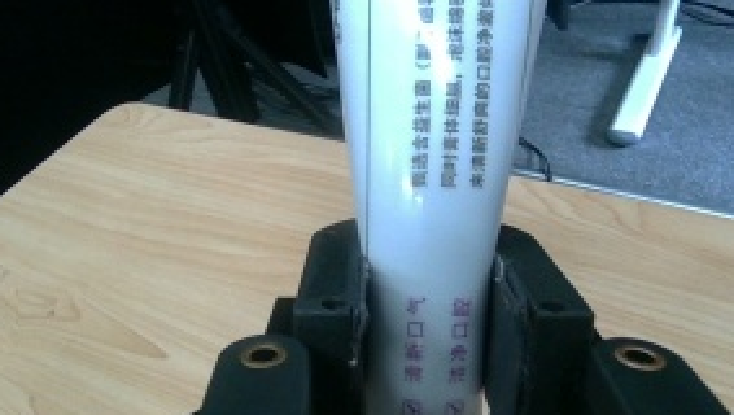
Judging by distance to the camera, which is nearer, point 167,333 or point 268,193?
point 167,333

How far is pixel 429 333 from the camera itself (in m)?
0.087

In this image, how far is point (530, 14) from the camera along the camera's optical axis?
0.077 m

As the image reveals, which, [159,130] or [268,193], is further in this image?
[159,130]

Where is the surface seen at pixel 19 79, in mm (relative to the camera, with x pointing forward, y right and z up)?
(994, -610, 225)

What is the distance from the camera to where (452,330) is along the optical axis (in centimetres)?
8.7

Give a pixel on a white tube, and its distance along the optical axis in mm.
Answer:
[437, 128], 78 mm

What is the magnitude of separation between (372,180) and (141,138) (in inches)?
16.79

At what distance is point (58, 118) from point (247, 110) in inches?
19.34

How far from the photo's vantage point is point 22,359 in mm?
316

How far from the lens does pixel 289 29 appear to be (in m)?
1.497

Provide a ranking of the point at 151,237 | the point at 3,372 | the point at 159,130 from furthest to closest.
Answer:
1. the point at 159,130
2. the point at 151,237
3. the point at 3,372

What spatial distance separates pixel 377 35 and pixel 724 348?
0.259m

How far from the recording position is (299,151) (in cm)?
41.8

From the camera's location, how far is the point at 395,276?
8.6 cm

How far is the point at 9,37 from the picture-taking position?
0.965 metres

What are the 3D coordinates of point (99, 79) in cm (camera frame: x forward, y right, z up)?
(115.6, -54.3, 26.0)

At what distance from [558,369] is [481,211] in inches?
0.96
